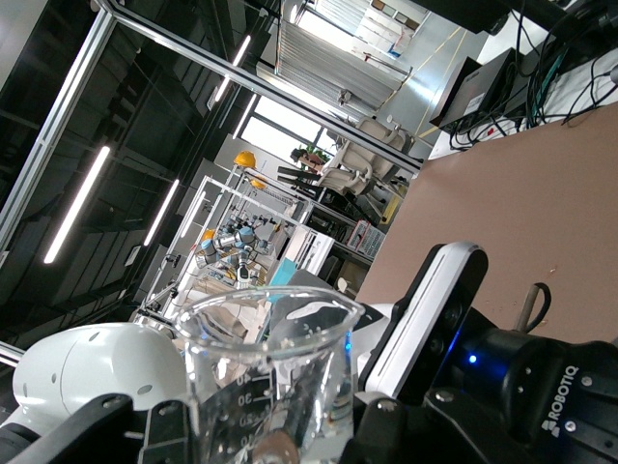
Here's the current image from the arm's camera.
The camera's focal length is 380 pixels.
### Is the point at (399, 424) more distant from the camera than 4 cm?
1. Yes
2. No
1. Yes

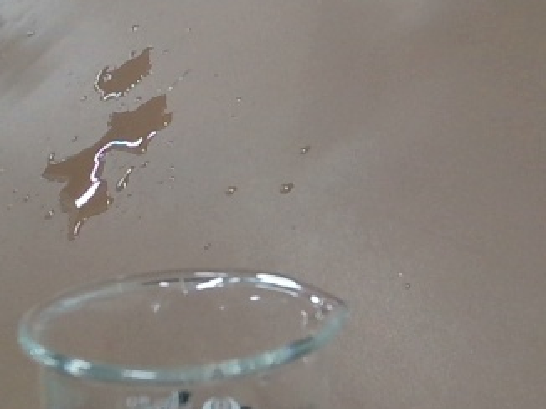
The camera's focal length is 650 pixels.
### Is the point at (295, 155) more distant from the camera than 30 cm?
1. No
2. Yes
2. Yes

